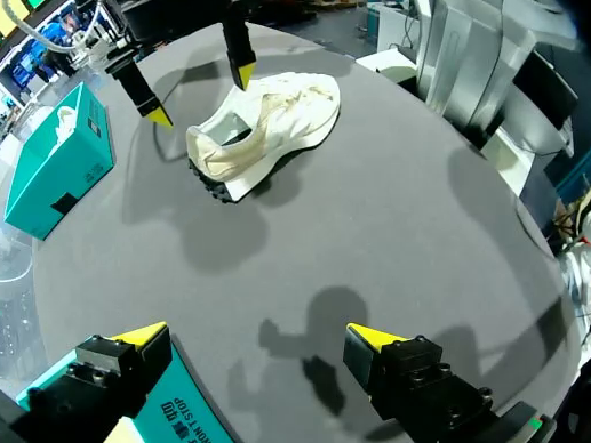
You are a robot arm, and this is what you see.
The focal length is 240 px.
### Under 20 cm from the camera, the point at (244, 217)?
No

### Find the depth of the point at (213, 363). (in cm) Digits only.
25.2

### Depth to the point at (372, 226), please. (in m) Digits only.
0.314

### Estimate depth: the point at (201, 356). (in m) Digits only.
0.256

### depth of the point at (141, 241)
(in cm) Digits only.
33.1

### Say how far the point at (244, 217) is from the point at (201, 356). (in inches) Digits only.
7.9

